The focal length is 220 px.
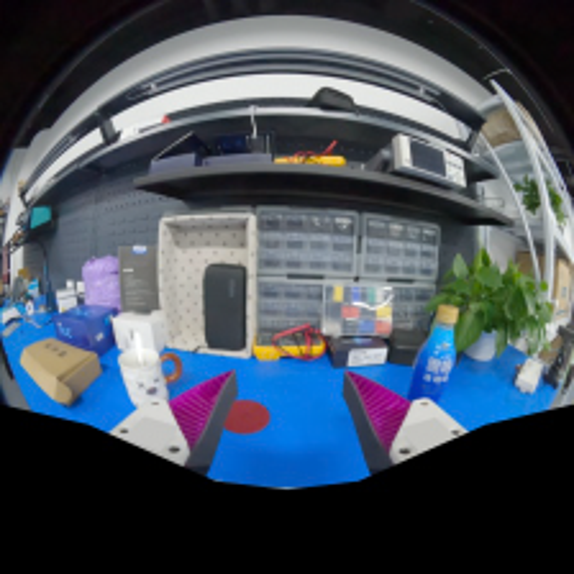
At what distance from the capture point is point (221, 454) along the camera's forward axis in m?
0.24

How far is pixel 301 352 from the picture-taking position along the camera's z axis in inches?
21.03

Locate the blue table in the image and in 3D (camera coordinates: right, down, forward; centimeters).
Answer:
(295, 442), at (1.1, 23.7, 27.9)

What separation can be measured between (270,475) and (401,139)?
64.7 cm

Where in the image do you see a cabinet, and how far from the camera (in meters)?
(306, 244), 0.591 meters

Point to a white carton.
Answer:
[137,329]

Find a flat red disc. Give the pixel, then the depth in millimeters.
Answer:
(244, 413), 335 millimeters

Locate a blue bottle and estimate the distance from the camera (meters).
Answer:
(439,349), 0.225 meters

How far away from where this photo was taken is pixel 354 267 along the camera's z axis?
1.963 feet

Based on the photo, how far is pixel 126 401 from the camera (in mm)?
295

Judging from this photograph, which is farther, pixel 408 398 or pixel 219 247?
pixel 219 247

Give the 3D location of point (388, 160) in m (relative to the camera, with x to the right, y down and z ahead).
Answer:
(0.237, -0.298, 0.431)

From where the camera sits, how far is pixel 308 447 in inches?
10.54

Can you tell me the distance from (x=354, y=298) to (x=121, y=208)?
3.259ft

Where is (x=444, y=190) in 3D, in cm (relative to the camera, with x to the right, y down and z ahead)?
(39.3, -23.9, 42.1)

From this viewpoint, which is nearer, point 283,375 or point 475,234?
point 283,375

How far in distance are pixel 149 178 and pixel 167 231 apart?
0.510 ft

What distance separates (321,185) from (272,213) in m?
0.15

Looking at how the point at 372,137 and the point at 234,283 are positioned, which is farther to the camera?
the point at 372,137

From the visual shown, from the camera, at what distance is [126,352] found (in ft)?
1.05

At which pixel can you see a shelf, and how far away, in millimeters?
(308, 175), 447 millimeters

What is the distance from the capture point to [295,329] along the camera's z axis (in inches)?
23.07

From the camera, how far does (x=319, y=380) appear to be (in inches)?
17.99
